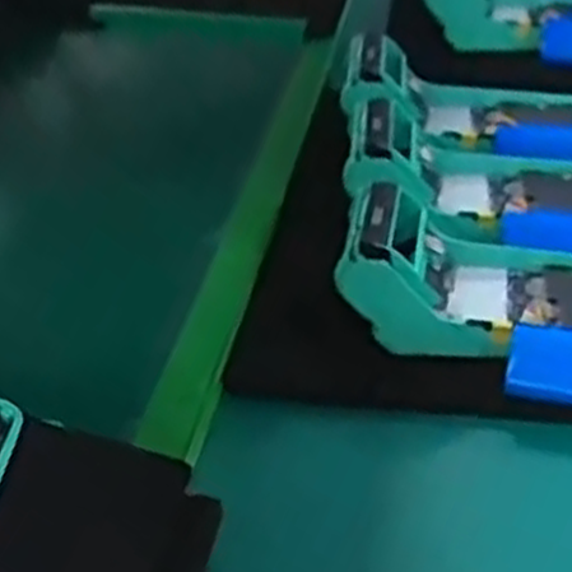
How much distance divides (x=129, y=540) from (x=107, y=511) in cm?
1.4

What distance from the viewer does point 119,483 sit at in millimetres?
403

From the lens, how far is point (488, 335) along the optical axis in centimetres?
49.6

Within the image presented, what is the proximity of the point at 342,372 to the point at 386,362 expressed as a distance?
2.4 centimetres

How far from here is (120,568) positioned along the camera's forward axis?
1.294 feet

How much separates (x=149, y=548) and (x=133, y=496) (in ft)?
0.072

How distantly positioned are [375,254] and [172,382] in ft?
0.389

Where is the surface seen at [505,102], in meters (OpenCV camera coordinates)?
(0.157, -0.130, 0.720)

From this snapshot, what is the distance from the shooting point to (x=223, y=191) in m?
0.729

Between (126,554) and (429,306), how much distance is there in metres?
0.197

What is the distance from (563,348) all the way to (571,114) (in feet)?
0.908

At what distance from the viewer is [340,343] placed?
53.8 centimetres

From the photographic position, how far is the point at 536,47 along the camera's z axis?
0.821m

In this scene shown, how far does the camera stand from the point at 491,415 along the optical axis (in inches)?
19.33

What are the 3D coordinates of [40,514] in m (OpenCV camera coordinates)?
(-0.092, 0.087, 0.385)

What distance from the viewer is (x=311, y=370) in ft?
1.727

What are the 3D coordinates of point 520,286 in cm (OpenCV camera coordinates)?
(13.0, 0.0, 54.7)

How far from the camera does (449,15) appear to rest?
0.817 metres
